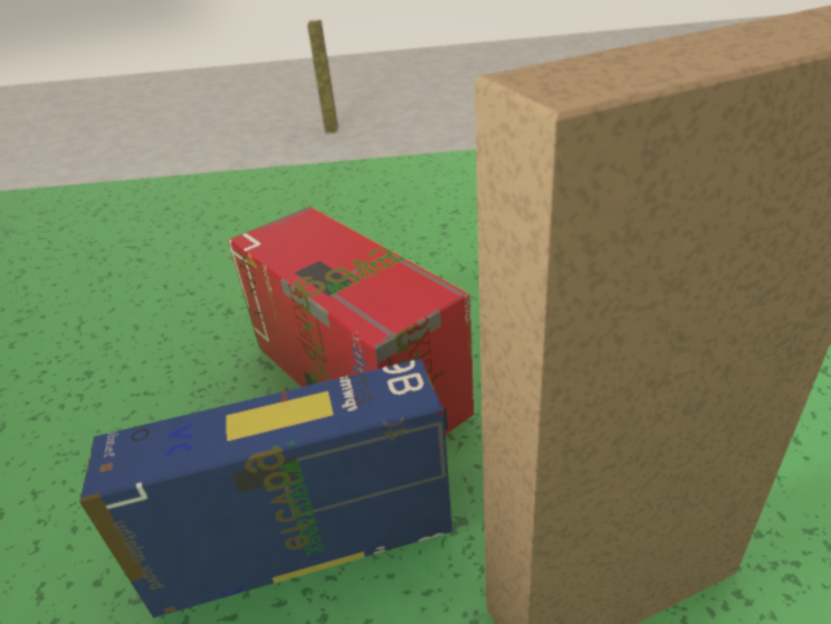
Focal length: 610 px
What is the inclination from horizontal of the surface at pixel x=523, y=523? about 90°
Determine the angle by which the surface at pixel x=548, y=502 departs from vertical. about 0°
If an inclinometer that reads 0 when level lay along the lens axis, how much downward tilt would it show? about 36°
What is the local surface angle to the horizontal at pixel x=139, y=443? about 0°
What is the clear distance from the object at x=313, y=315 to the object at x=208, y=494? about 8 millimetres
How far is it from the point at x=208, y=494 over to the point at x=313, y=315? about 84 millimetres
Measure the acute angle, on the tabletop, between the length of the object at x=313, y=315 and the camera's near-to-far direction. about 37°
